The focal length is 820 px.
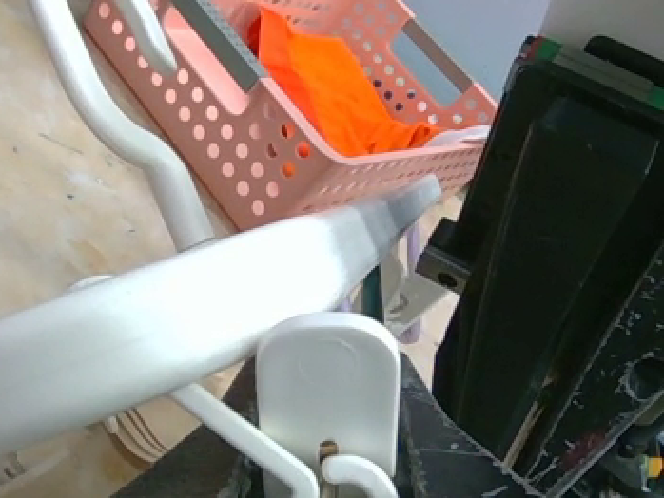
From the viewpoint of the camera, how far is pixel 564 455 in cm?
17.5

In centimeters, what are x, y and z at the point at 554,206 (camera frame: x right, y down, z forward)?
(4.3, -0.8, 16.0)

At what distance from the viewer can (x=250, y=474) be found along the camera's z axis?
9.8cm

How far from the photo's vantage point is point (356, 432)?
0.351 ft

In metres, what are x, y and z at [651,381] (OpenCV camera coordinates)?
(0.065, 0.027, 0.166)

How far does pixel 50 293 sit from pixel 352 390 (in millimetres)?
283

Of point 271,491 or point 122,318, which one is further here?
point 271,491

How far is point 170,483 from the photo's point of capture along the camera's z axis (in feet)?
0.283

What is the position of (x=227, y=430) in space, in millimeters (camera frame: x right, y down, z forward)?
(-12, 22, 97)

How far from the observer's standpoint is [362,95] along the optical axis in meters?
0.673

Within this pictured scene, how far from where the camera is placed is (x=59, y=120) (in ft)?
1.458

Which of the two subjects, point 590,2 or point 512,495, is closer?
point 512,495

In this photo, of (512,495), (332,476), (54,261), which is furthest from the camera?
(54,261)

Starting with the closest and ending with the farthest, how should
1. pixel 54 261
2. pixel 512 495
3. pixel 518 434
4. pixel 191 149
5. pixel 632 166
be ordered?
pixel 512 495, pixel 632 166, pixel 518 434, pixel 54 261, pixel 191 149

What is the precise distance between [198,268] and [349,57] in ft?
2.062

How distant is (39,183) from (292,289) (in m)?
0.331

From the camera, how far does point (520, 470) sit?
18.1 centimetres

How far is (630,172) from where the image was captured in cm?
15.0

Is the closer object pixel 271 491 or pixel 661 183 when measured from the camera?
pixel 271 491

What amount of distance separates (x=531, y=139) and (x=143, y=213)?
1.023 ft

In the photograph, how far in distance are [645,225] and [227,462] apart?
0.332 feet

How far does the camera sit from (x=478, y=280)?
0.183 meters

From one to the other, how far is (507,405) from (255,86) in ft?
0.979
